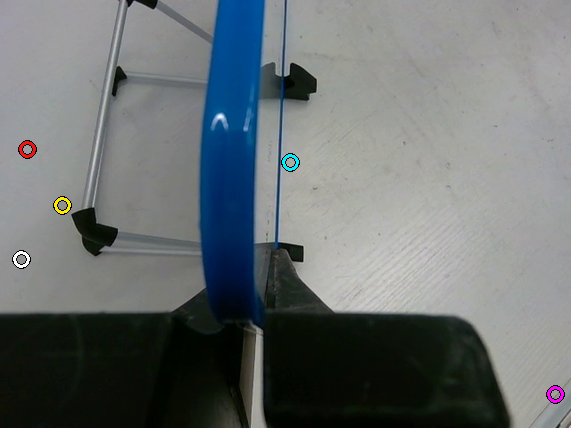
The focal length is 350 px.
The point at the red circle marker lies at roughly 28 centimetres from the camera.
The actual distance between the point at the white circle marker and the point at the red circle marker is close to 9 centimetres.
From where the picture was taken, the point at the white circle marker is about 27 centimetres away.
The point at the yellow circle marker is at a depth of 28 centimetres.
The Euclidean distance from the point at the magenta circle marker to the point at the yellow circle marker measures 44 centimetres.
